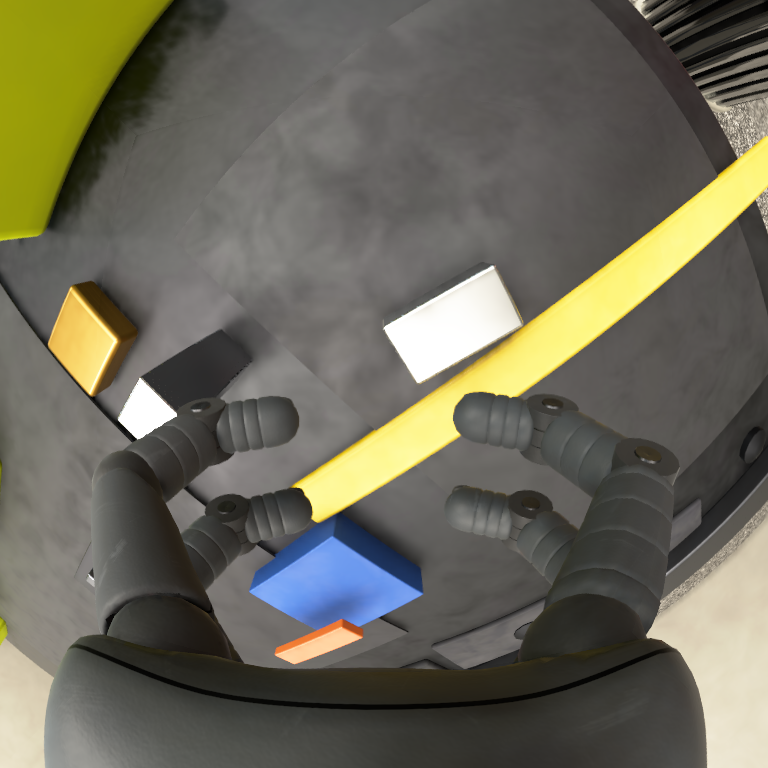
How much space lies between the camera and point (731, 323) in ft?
0.89

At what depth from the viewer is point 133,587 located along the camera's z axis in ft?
0.12

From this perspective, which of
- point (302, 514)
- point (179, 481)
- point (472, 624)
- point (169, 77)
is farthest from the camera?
point (472, 624)

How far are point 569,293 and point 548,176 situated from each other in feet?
0.32

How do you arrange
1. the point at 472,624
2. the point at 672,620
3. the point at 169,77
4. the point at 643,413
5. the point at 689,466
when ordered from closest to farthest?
the point at 169,77
the point at 643,413
the point at 689,466
the point at 472,624
the point at 672,620

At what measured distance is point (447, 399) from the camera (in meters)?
0.30

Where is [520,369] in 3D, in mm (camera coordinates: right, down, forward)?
(112, -12, 287)

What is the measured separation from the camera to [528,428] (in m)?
0.10

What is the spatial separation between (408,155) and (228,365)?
0.670 ft

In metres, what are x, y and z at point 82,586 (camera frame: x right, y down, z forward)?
(-0.552, 0.371, 0.438)

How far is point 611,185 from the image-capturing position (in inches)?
9.14

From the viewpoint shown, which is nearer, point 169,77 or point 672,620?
point 169,77

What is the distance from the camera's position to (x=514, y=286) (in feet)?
0.87

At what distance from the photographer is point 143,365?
296 mm

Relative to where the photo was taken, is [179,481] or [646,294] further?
[646,294]

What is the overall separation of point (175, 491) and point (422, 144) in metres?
0.26

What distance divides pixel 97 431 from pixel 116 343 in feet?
0.45

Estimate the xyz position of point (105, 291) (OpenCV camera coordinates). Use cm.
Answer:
(-26.3, -8.7, 26.9)

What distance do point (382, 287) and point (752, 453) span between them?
55.0 cm

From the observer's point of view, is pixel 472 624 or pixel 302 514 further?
pixel 472 624

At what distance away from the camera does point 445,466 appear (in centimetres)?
32.4

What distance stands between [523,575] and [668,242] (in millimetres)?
408

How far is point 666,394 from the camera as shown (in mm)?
300
